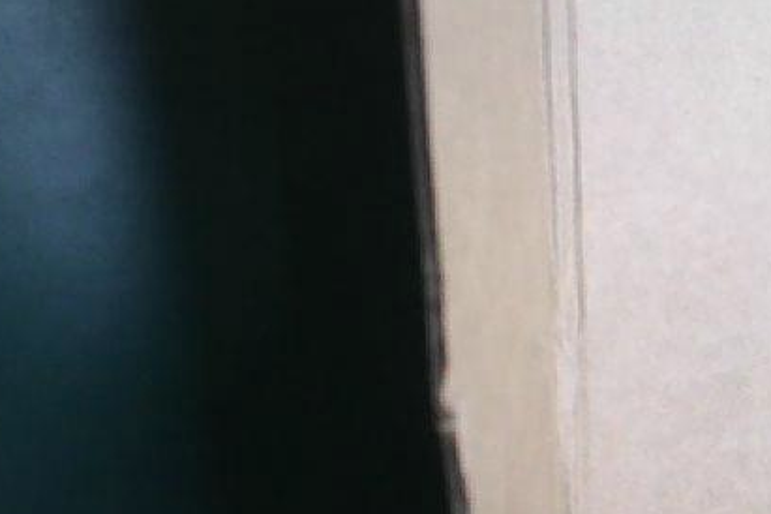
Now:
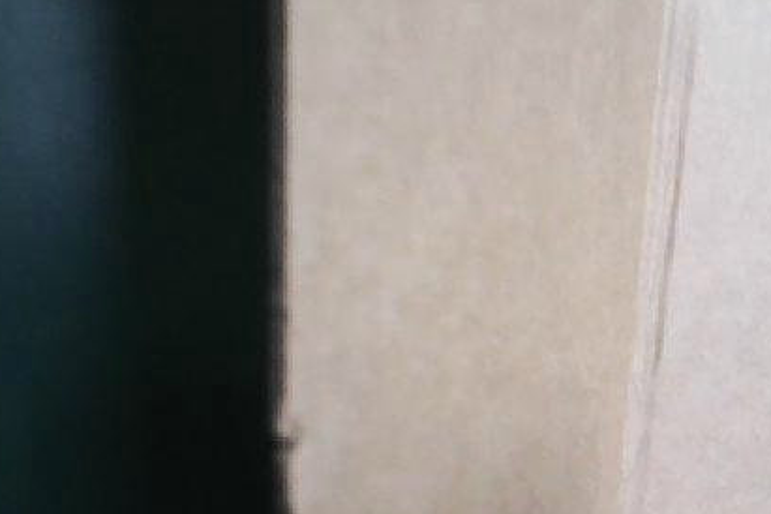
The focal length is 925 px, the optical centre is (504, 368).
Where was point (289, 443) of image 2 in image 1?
moved
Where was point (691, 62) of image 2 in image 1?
[573, 16]
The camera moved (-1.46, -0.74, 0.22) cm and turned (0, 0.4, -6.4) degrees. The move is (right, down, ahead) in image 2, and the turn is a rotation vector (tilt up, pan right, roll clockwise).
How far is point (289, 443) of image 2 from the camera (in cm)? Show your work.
Same point in image 1: it moved, so can't triangulate
Estimated depth ≈ 8.1 cm
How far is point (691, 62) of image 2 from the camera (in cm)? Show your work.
Same point in image 1: (573, 16)
Lens distortion: small
Without the rotation = (573, 16) rotated by (0, -0.4, 6.4) degrees = (605, 26)
Shift in x = 605 − 691 = -86 px
Pixels from centre = 605 − 504 = 101 px
Depth = (focal length × move right − pixels from centre × move ahead) ÷ shift = (925 × (-1.46) − 101 × 0.22) ÷ (-86) = (-1350.5 − 22.22) ÷ (-86) = -1372.72 ÷ (-86) = 16.0 cm
